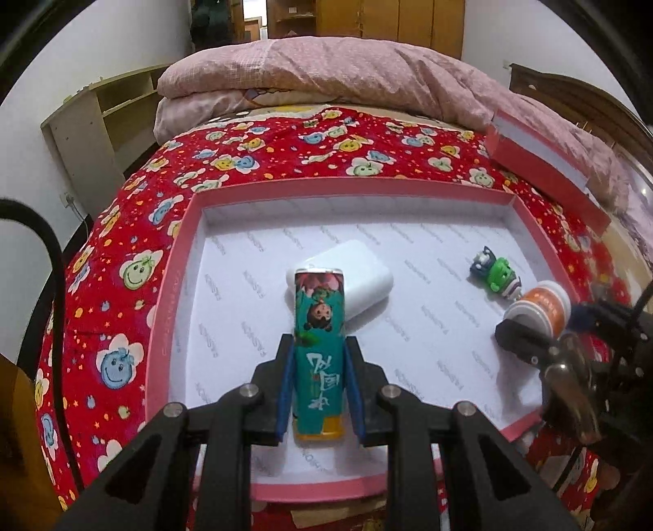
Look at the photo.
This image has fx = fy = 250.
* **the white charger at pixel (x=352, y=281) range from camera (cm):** 12.8
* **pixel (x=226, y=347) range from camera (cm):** 12.7
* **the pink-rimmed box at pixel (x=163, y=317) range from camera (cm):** 10.9
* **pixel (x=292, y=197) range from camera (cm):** 16.6
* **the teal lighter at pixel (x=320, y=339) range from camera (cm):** 10.4
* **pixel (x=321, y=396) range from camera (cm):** 10.0
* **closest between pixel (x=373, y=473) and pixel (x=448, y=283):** pixel (x=373, y=473)
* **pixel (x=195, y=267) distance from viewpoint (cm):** 15.1
